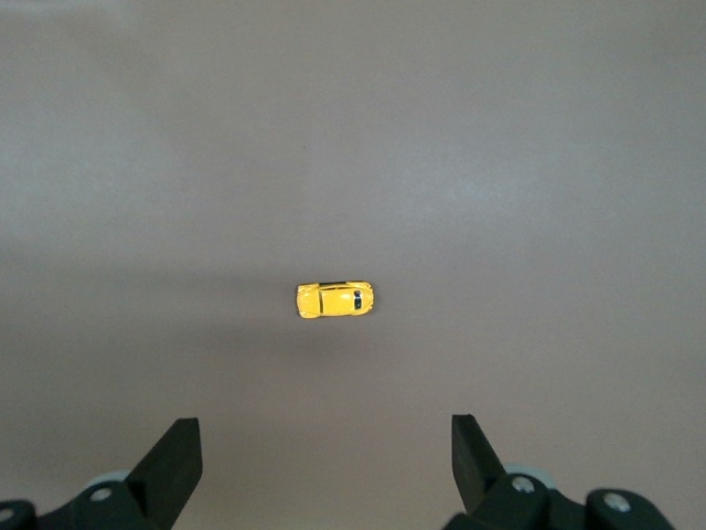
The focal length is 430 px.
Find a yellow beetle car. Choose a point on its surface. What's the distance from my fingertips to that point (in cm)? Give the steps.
Where the fingertips would meet: pixel (327, 422), depth ~ 16.4 cm
Yellow beetle car: pixel (339, 298), depth ~ 56.9 cm
Forward = object depth - fingertip depth = 56.9 - 16.4 = 40.5 cm
Right of the fingertips ~ -1.1 cm
Down from the fingertips ~ -1.7 cm
Distance = sqrt(forward**2 + right**2 + down**2) = sqrt(40.5**2 + (-1.1)**2 + (-1.7)**2) = 40.6 cm
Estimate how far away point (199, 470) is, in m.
0.16
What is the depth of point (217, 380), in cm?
63.3
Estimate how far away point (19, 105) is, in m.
0.62
